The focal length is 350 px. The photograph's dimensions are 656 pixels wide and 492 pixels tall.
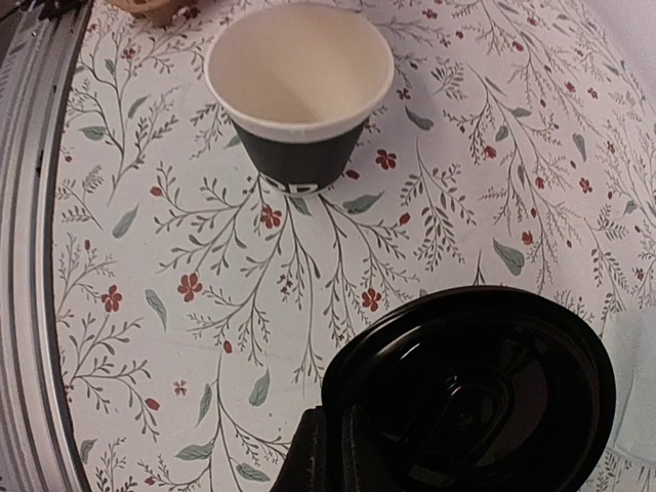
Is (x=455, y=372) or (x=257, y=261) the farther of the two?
(x=257, y=261)

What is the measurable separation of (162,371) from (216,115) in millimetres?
197

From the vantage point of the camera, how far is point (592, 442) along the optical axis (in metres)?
0.072

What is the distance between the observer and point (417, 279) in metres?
0.235

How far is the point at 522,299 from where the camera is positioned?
8.4 centimetres

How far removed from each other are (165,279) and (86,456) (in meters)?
0.157

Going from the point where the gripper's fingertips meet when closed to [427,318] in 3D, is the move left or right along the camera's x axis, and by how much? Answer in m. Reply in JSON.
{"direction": "right", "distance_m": 0.026}

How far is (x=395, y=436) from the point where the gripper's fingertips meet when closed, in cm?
2.6

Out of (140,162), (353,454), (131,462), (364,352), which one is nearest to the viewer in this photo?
(353,454)

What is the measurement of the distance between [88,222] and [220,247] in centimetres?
11.6

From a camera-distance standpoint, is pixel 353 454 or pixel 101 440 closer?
pixel 353 454

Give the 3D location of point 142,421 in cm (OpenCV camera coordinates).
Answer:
(-13.0, 12.4, 19.7)

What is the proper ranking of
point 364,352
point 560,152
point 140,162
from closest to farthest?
point 364,352, point 140,162, point 560,152

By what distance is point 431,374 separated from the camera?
0.325 ft

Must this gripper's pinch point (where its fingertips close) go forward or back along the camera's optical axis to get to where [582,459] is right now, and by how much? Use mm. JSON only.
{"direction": "back", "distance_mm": 21}

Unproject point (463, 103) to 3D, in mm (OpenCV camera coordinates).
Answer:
(119, -124, 277)

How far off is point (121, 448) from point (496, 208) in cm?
33.7

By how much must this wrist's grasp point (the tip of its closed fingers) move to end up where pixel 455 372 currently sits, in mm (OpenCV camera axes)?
(37, -12, 5)

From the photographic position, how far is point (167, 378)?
207 millimetres

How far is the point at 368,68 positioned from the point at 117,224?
20.6 cm

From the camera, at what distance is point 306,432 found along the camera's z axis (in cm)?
7.8

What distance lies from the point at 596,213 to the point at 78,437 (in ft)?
1.568

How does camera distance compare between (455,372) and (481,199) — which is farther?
(481,199)

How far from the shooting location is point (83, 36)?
0.911ft

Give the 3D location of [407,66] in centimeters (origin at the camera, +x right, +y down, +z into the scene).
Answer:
(7.0, -16.0, 28.3)

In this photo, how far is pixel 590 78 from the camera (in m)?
0.309

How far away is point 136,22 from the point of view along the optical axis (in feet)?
0.931
